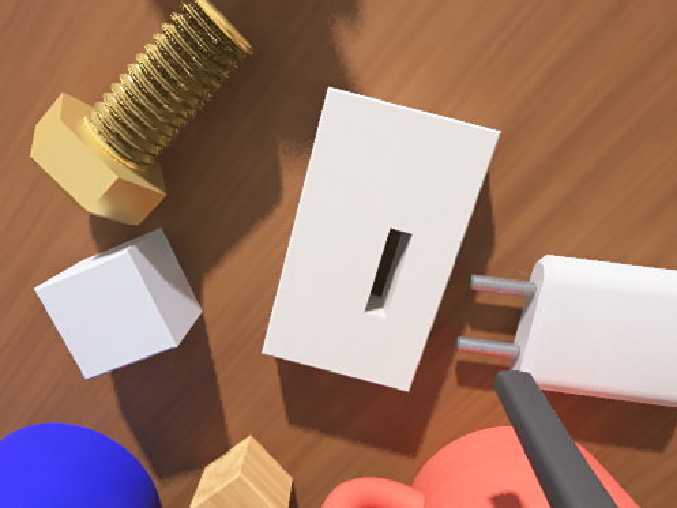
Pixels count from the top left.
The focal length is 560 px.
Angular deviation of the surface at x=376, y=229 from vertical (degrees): 90
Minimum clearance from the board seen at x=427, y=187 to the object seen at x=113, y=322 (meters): 0.022
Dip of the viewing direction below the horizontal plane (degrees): 76
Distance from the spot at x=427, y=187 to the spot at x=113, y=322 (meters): 0.088
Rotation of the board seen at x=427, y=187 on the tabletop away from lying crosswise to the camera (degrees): 75
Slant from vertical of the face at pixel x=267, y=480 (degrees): 0
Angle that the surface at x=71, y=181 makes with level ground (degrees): 1
